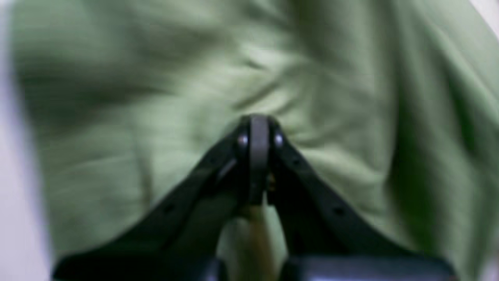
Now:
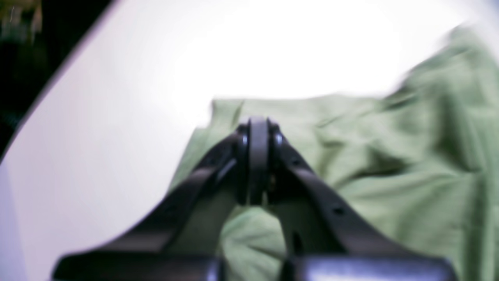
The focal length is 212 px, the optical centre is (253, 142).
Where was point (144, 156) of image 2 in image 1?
out of view
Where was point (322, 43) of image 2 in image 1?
out of view
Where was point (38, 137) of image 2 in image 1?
out of view
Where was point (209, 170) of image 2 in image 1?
on the gripper
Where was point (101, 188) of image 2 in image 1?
out of view
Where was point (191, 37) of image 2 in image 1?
out of view
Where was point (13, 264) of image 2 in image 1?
out of view
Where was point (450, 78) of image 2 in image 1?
out of view
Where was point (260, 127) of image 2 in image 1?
moved
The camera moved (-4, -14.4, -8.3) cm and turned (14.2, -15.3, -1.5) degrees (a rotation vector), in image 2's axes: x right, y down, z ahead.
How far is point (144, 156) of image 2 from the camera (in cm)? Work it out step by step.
In image 1: out of view, so can't triangulate
Depth by eye ≈ 22.4 cm
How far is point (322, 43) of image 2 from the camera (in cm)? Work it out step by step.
In image 1: out of view, so can't triangulate
Depth by eye ≈ 28.8 cm
